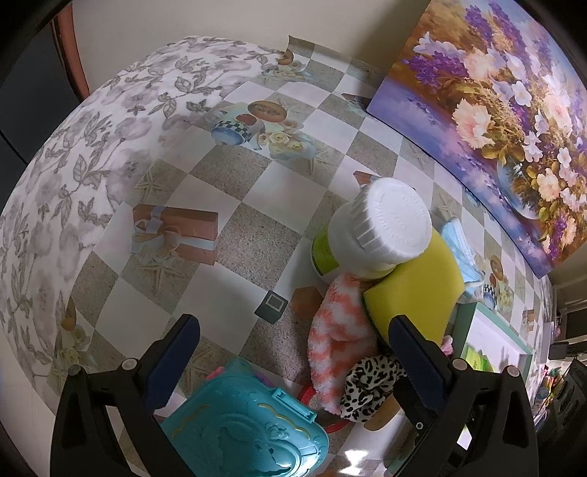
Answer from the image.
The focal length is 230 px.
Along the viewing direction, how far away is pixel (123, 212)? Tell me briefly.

It's roughly 17.9 cm from the lens.

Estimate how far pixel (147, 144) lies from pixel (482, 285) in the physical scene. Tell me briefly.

About 49.0 cm, straight-line.

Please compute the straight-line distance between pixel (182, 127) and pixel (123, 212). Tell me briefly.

Close to 12.5 cm.

